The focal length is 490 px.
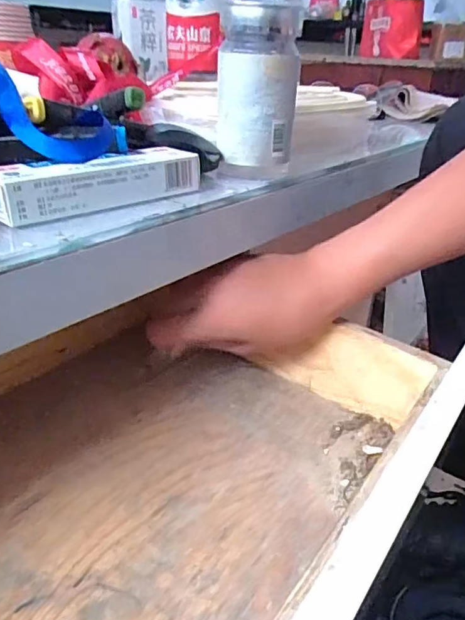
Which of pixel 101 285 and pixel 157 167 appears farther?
pixel 157 167

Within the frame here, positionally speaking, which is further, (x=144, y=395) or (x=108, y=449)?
(x=144, y=395)

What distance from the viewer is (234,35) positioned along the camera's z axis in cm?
32.9

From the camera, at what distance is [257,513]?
0.31 metres

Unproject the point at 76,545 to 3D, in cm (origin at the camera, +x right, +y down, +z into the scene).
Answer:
(-9.0, 13.6, 27.9)

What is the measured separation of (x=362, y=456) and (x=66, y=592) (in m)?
0.21

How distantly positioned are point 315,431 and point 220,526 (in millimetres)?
113

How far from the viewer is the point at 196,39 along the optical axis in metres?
0.69

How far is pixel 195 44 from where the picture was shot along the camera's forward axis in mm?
692

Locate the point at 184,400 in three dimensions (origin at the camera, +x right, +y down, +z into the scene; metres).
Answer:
(-0.039, 0.073, 0.394)

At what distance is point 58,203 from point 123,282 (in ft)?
0.17

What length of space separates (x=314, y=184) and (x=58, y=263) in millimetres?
252

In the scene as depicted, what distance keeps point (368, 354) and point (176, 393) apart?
0.509 ft

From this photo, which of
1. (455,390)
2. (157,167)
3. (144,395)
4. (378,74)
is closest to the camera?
(455,390)

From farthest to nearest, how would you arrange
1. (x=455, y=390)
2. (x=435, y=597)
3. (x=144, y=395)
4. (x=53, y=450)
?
(x=435, y=597) > (x=144, y=395) > (x=53, y=450) > (x=455, y=390)

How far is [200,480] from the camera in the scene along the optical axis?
1.078 ft

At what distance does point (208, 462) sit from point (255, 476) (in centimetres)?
3.5

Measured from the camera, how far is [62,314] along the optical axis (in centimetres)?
25.4

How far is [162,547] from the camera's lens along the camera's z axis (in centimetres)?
28.2

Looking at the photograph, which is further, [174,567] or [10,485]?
[10,485]

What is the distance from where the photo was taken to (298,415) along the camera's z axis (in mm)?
393

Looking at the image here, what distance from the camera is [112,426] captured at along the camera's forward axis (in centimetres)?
36.3

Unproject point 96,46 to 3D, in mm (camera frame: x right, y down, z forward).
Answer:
(-173, -337, 670)
